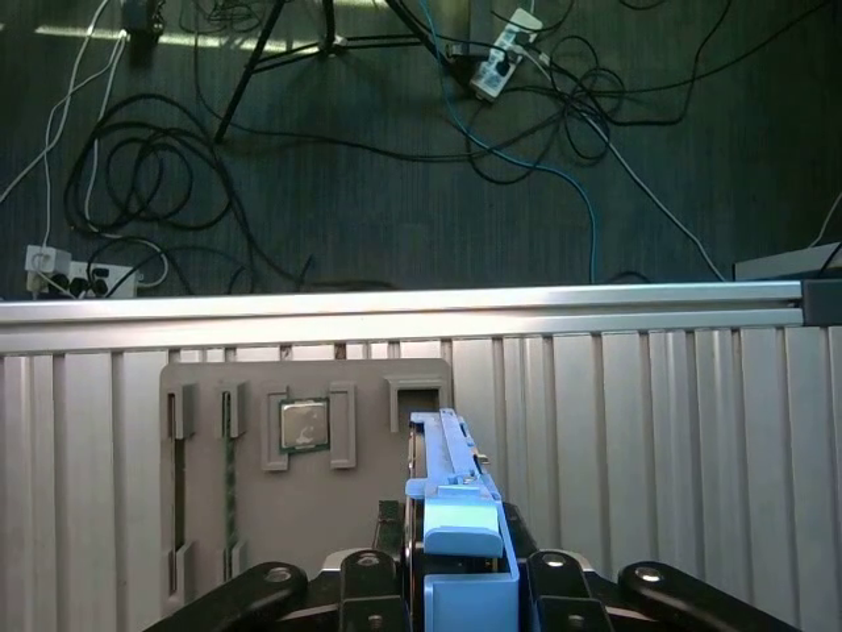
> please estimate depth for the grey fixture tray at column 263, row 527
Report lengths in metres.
0.366 m
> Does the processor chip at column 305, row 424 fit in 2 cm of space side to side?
no
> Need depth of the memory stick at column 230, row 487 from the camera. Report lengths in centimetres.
36.1 cm
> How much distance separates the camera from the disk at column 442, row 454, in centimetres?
17.7 cm
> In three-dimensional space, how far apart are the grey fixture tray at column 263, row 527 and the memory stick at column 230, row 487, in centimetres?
3.7 cm
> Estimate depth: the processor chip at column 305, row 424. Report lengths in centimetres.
36.6 cm
